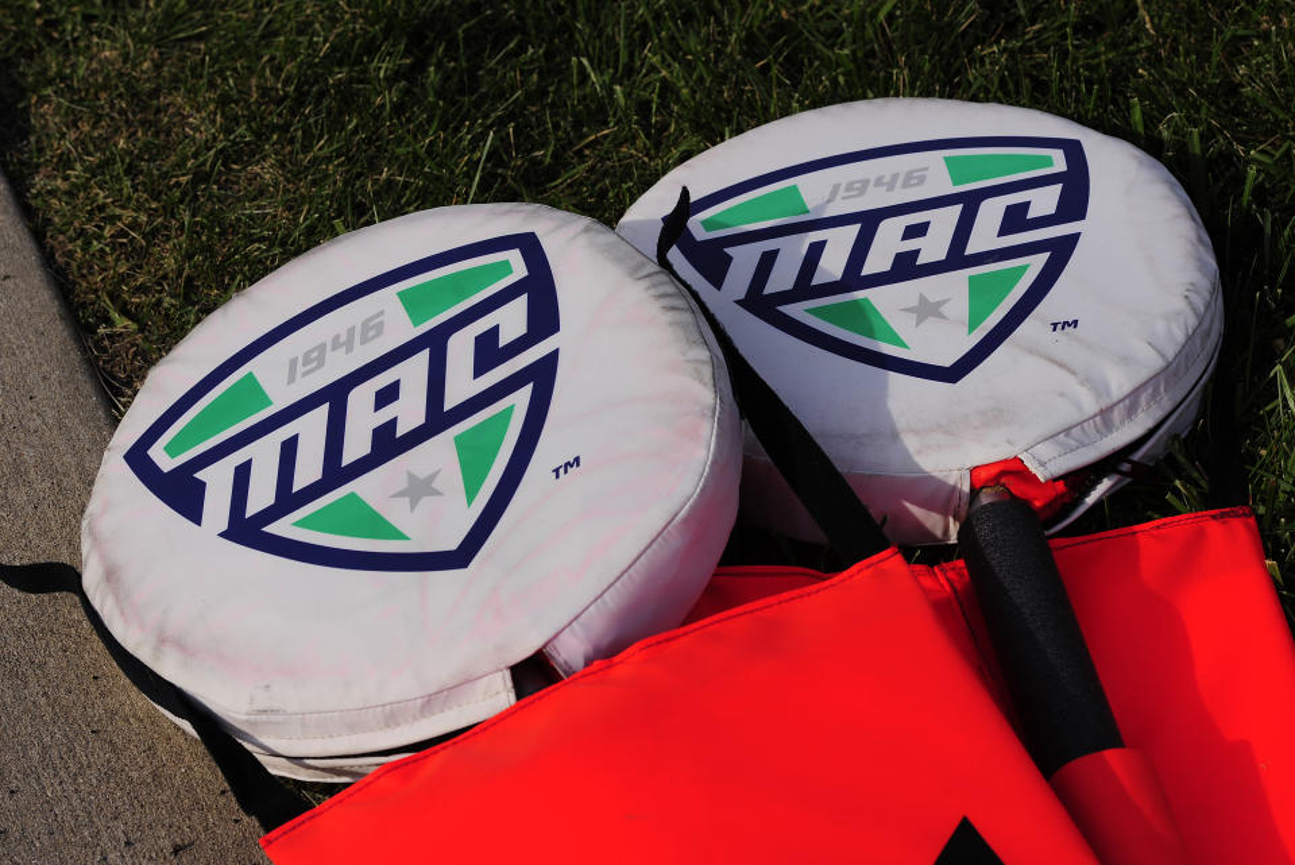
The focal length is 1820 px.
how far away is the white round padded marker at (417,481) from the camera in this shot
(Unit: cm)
87.0 cm

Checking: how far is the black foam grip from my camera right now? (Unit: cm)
82.7 cm

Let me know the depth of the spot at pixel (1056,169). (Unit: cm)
100.3 cm

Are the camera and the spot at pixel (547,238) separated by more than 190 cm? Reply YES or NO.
NO

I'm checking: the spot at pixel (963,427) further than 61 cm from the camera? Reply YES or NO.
YES

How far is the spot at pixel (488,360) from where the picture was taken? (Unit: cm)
90.5 cm

